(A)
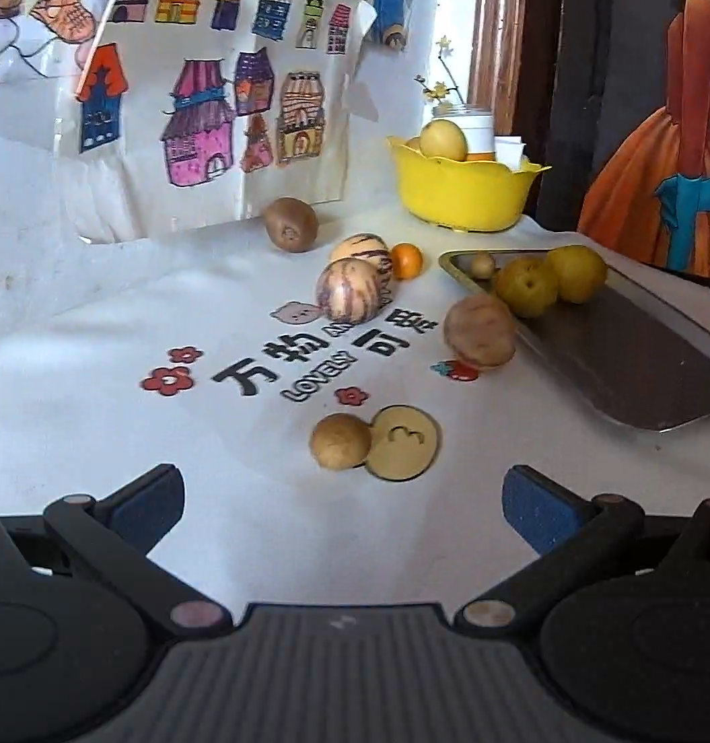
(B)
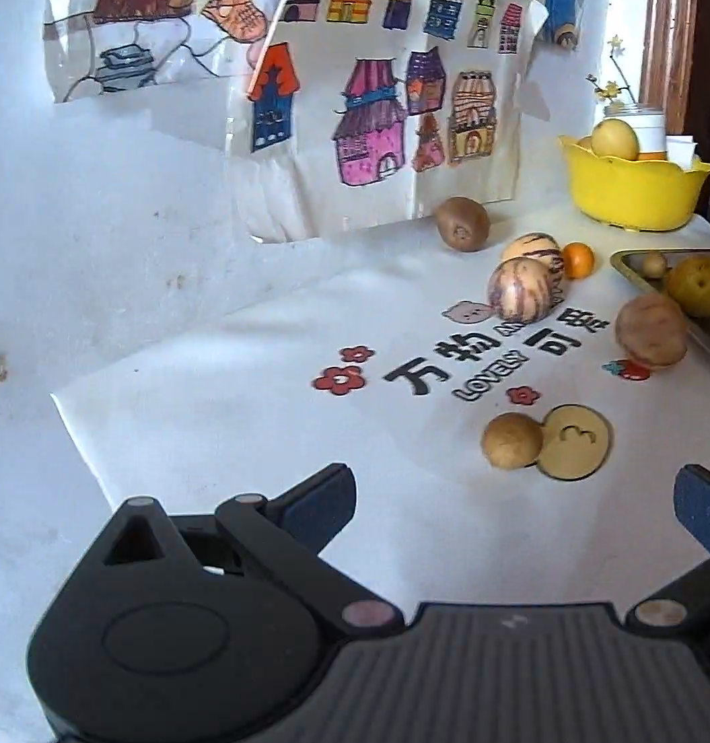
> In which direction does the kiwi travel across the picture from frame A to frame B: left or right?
right
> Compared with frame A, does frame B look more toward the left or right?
left
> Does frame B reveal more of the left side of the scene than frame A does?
yes
